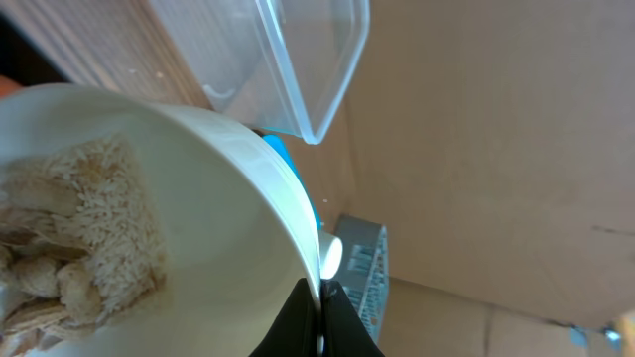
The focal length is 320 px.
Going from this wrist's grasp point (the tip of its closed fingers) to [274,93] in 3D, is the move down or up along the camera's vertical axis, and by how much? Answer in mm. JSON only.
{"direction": "up", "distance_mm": 95}

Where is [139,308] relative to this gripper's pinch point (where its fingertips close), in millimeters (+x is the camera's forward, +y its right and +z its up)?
(44, -77, -23)

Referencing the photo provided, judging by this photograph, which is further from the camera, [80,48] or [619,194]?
[619,194]

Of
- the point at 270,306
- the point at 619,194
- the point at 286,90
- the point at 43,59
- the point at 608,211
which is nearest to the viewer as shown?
the point at 270,306

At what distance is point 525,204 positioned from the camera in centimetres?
71.8

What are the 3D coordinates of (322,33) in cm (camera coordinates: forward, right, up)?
(35.1, 0.5, 16.0)

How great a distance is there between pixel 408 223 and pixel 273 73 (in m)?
0.817

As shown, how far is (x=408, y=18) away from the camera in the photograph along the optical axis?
0.477 m

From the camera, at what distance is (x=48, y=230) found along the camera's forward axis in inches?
5.09

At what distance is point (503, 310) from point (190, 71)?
4.668 feet

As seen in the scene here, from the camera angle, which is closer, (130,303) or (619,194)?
(130,303)

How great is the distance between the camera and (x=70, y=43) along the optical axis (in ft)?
0.577

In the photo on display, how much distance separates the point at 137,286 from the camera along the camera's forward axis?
141 millimetres

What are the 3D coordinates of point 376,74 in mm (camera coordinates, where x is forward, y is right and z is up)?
(573, 103, 186)

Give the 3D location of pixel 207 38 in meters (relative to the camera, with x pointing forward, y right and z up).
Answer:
(0.269, -0.093, 0.119)

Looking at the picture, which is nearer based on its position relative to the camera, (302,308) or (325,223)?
(302,308)

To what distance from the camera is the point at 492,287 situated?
1117mm

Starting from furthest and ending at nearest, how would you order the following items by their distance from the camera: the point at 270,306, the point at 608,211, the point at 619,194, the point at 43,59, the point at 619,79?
the point at 608,211 > the point at 619,194 > the point at 619,79 > the point at 43,59 > the point at 270,306

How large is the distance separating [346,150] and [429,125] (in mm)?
176

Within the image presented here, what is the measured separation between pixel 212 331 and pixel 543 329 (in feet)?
4.821

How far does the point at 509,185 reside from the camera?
0.685m

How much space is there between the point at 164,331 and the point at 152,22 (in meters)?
0.197

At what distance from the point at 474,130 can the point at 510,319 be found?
100.3 centimetres

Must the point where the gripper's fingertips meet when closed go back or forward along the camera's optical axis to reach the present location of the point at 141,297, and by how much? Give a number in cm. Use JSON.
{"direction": "forward", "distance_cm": 4.5}

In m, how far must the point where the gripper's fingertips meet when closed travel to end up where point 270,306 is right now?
0.046

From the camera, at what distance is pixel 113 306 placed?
0.135m

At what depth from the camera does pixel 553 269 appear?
895 mm
